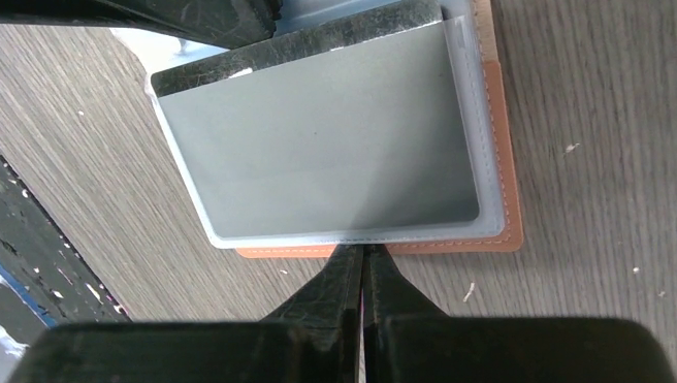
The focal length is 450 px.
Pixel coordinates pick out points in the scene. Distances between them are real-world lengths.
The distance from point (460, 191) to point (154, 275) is 15.4 cm.
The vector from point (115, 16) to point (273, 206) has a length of 6.1 cm.
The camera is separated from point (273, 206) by 13.2 cm.
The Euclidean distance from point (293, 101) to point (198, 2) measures 3.1 cm.
